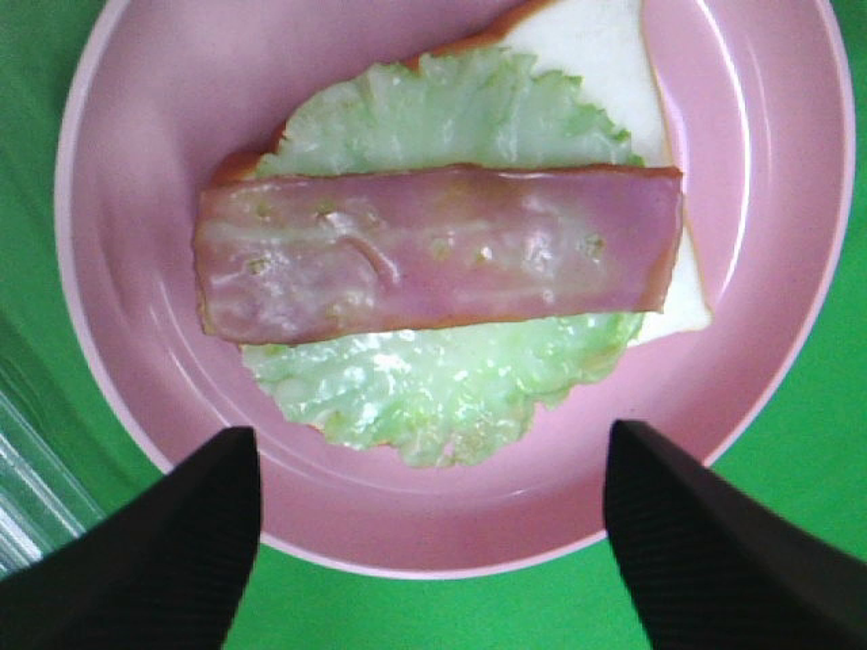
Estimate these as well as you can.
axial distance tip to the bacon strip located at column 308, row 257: 5cm.
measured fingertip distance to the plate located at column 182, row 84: 11cm.
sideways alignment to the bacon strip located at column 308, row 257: 3cm left.
